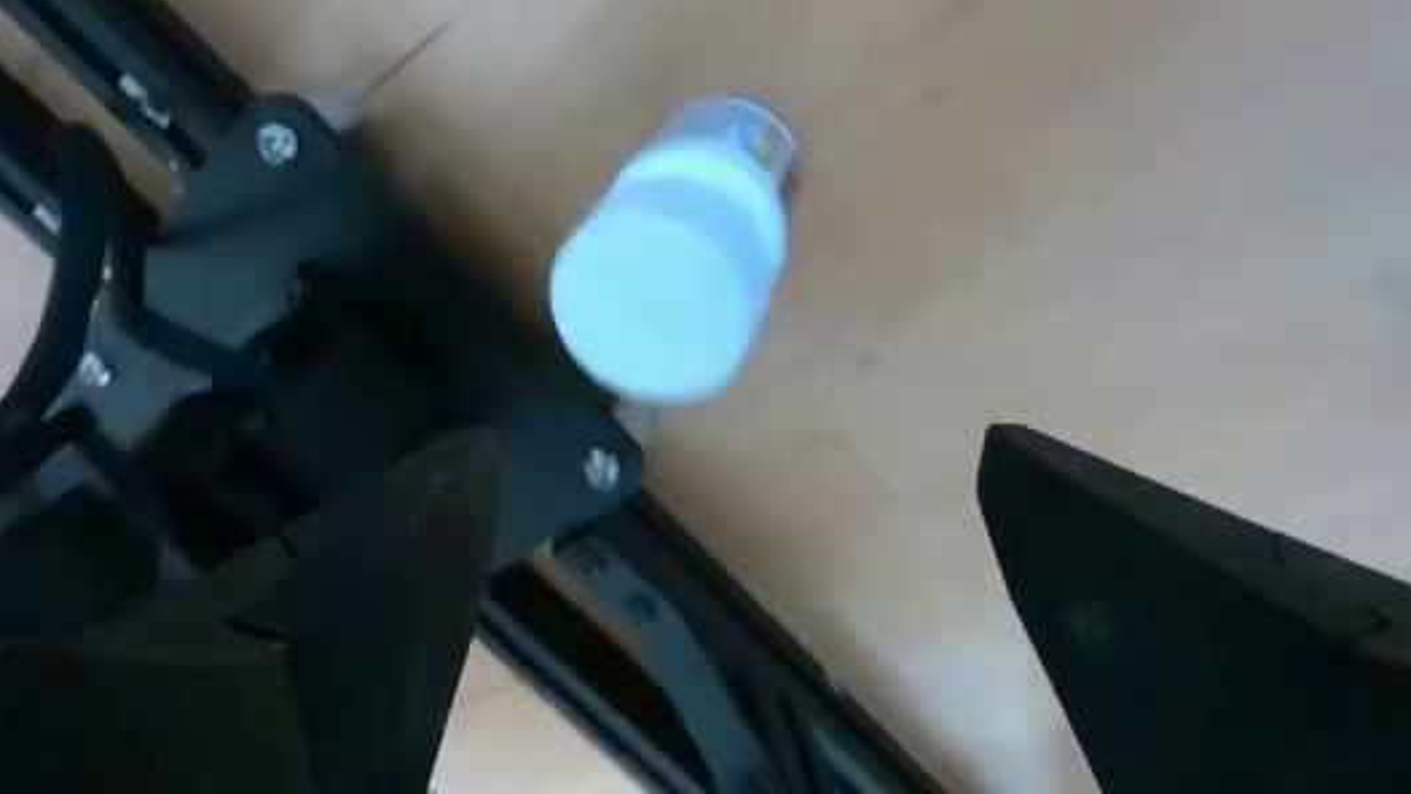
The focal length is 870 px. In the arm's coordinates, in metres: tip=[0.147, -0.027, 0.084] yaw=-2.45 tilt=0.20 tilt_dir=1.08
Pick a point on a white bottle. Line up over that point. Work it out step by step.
White bottle: pixel (669, 269)
Going straight down, the gripper lands at: (750, 356)
Gap right in the picture ≈ -0.013 m
Gap up in the picture ≈ 0.014 m
Picture right, in the arm's axes = (cos(yaw), sin(yaw)) = (cos(-2.45), sin(-2.45)) = (-0.770, -0.638)
Picture up, in the arm's axes = (-sin(yaw), cos(yaw)) = (0.638, -0.770)
Move = gap right * picture right + gap up * picture up = -0.013 * (-0.770, -0.638) + 0.014 * (0.638, -0.770) = (0.019, -0.002) m
Goal = tip + move = (0.147, -0.027) + (0.019, -0.002) = (0.166, -0.029) m
Length of the move = sqrt(0.019^2 + (-0.002)^2) = 0.019 m
Lined up before the move (within 0.02 m)? 0.019 < 0.02, so yes
